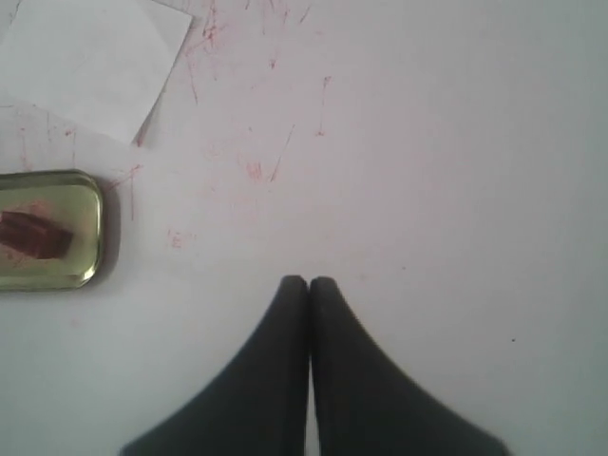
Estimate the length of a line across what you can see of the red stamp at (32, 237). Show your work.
Actual span ≈ 2.9 cm
Endpoints: (27, 255), (39, 216)
Apparent span = √((39 - 27)² + (255 - 216)²) = 41 px
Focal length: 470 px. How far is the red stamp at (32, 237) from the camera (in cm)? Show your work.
Distance from the camera = focal length · actual span / apparent span = 470 · 2.9 / 41 = 33.2 cm
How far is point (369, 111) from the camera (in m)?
0.303
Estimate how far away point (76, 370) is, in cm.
31.9
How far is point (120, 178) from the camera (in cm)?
33.7
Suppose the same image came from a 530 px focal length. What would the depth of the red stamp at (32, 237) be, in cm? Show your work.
Distance from the camera = focal length · actual span / apparent span = 530 · 2.9 / 41 = 37.5 cm
